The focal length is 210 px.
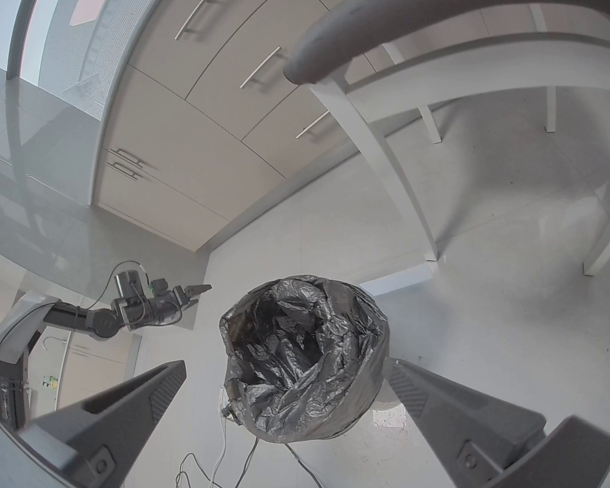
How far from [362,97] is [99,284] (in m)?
1.170

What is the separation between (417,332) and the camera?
37.4 centimetres

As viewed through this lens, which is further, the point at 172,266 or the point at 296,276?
the point at 172,266

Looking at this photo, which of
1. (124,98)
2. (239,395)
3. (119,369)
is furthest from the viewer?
(119,369)

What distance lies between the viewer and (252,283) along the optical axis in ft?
2.686

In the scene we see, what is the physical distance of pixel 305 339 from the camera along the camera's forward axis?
0.361 metres

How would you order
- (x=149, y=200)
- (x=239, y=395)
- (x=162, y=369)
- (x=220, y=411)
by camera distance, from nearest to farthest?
(x=162, y=369)
(x=239, y=395)
(x=220, y=411)
(x=149, y=200)

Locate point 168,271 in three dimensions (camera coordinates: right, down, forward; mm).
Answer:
(-757, 143, 1003)

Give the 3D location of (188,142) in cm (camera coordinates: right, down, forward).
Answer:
(-39.1, -36.0, 61.6)

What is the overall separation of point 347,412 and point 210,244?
1234 millimetres

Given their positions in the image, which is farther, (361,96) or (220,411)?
(220,411)

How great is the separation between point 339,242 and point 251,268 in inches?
16.81

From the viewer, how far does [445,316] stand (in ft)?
1.162

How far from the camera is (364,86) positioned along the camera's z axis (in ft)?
0.530

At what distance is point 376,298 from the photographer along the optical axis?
0.469 meters

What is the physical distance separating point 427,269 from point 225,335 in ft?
1.388

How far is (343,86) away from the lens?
6.80 inches

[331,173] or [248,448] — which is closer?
[248,448]

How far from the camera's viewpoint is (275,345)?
345 mm

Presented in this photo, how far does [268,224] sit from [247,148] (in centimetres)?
36.6

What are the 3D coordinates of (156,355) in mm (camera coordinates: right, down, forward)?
(-1152, 870, 1239)

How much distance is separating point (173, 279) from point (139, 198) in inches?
18.93

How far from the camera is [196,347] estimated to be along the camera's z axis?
88.0cm
